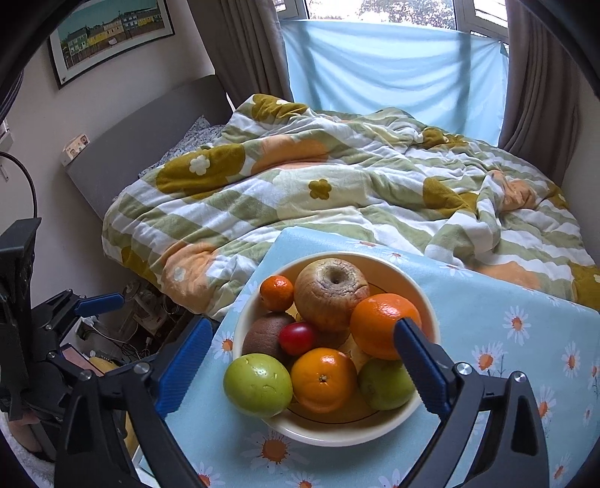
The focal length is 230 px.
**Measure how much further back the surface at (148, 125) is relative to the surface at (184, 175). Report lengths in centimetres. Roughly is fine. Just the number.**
13

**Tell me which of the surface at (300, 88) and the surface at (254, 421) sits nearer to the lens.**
surface at (254, 421)

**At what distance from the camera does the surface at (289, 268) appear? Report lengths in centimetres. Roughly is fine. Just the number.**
26

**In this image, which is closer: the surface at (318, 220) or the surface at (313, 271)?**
surface at (313, 271)

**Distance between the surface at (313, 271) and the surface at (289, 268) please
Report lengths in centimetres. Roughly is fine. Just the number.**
5

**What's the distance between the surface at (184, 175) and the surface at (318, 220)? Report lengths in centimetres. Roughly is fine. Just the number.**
50

